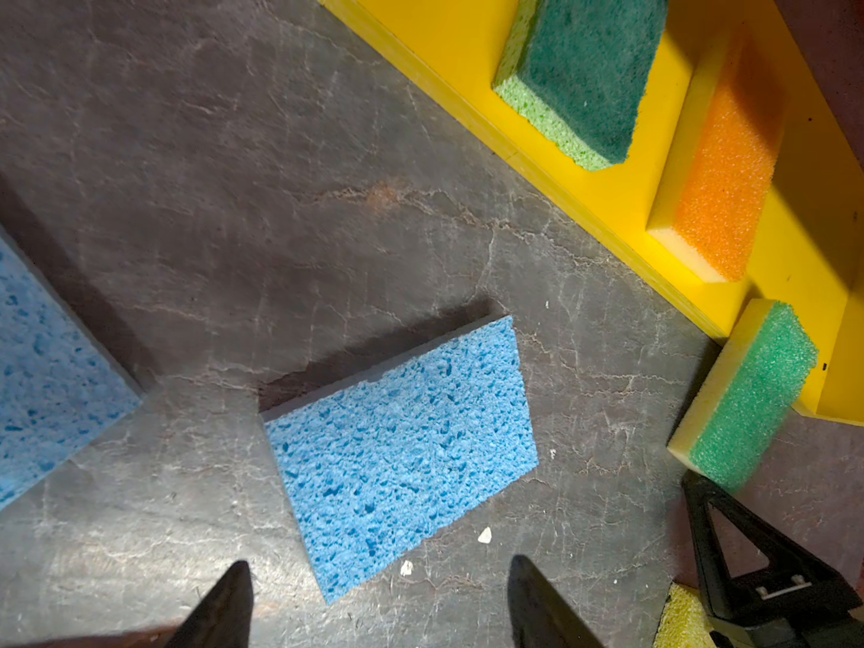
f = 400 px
Relative to the jaws, the side-to-side position of the orange-topped sponge at <729, 126> is 7.8 inches right.
In this image, the green-topped sponge at <769, 356> sits on the gripper's right.
The horizontal offset in the image from the tool tip to the green sponge at <580, 48> is 3.5 inches right.
From where the picture was taken, the blue sponge at <406, 442> is about 6.6 inches away.
The image puts the orange-topped sponge at <729, 126> at a depth of 8.7 inches.
In the tool frame, the up-or-down offset from the tool line to the green sponge at <580, 48> is 4.7 inches up.
Compared with the jaws, the blue sponge at <406, 442> is off to the right.
In the wrist camera frame, the gripper points at the orange-topped sponge at <729, 126> by going up.
